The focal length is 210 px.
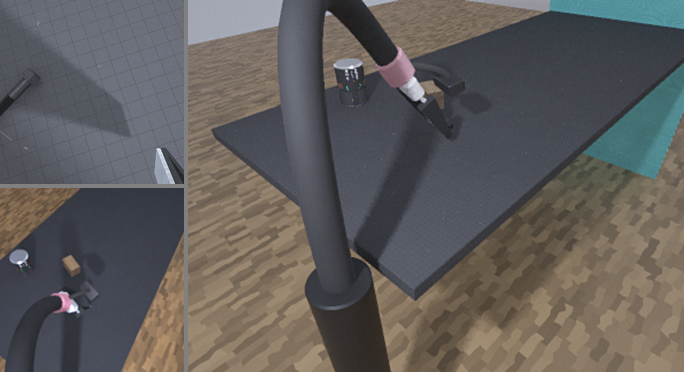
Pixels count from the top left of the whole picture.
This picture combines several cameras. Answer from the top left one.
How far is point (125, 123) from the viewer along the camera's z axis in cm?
12.0

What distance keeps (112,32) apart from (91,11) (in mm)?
20

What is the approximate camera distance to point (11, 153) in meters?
0.124

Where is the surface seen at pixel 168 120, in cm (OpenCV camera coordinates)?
(4.3, 1.6, 11.7)

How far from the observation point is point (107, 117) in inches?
4.79

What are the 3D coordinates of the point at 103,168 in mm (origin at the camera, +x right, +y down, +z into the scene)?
(6, 41, 116)

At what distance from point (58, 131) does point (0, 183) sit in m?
0.042

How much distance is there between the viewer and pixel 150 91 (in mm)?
122

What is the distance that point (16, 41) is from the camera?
138 millimetres

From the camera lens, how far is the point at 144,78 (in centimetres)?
12.4

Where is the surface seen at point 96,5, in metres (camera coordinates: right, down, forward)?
(0.003, -0.055, 0.137)

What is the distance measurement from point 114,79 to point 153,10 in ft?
0.167

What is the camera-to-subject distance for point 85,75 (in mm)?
128

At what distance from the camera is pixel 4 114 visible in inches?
5.07

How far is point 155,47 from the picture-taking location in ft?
0.416
